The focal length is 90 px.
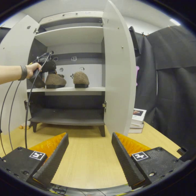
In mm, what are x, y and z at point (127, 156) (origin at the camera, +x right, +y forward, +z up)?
(36, 75, -75)

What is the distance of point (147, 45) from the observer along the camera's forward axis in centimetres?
86.3

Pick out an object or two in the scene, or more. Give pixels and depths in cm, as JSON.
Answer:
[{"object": "wooden table", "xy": [89, 160], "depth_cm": 28.3}]

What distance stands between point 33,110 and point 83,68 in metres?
0.533

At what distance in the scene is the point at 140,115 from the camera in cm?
60.5

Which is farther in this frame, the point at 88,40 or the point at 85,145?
the point at 88,40

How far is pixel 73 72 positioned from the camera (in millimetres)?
670

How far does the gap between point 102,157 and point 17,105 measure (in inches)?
20.22

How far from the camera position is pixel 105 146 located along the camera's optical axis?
0.386 meters

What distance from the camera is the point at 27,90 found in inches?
15.54

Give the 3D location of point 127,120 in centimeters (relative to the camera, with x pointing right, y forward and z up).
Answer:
(7.9, 21.4, -6.7)

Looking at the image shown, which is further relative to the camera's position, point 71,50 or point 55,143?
point 71,50

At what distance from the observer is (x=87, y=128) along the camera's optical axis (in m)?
0.584

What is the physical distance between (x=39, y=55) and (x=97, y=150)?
81.9cm

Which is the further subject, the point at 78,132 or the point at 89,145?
the point at 78,132

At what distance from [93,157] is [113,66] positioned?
443mm

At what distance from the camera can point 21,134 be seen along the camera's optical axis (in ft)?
1.182

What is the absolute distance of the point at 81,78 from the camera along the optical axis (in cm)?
38.1
